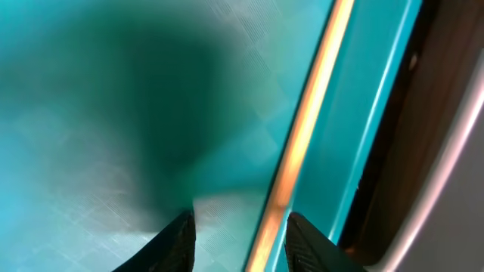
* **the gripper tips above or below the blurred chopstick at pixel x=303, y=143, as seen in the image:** below
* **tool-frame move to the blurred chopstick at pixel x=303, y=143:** right by 1 inch / up by 1 inch / forward by 0 inches
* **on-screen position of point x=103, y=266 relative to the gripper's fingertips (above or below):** below
